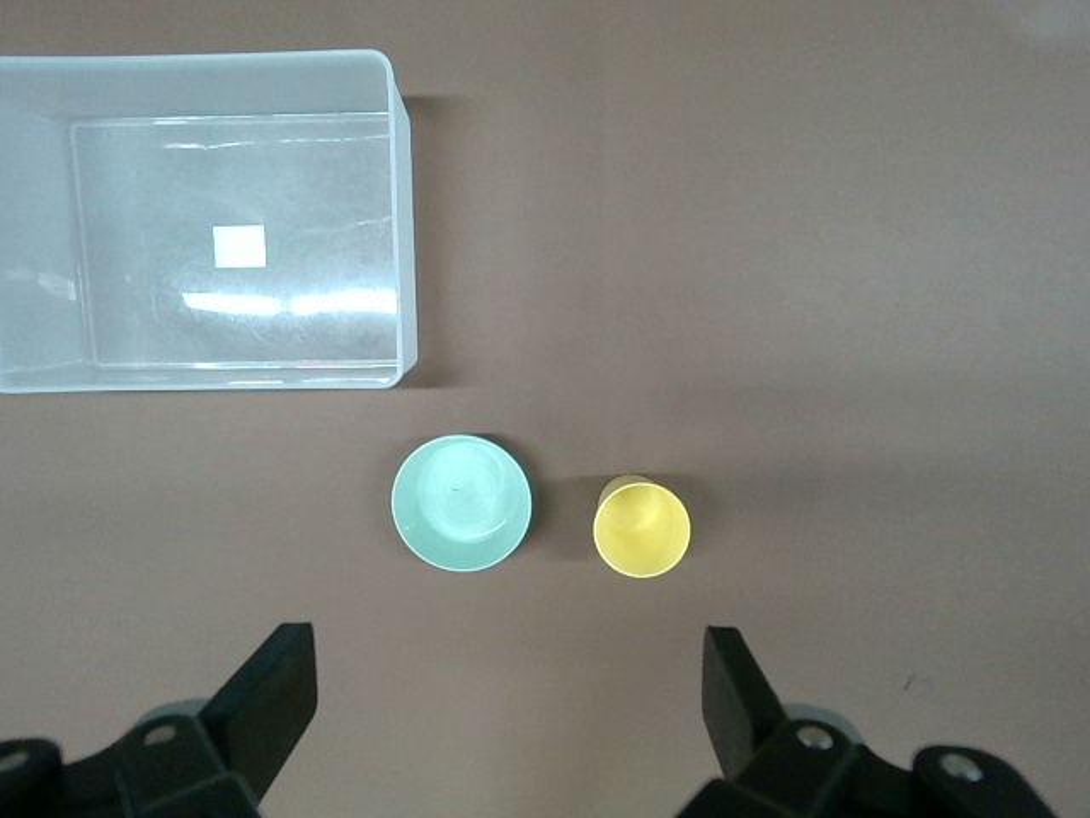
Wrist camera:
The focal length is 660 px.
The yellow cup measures 3.4 inches across.
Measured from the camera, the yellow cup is 23.5 inches away.
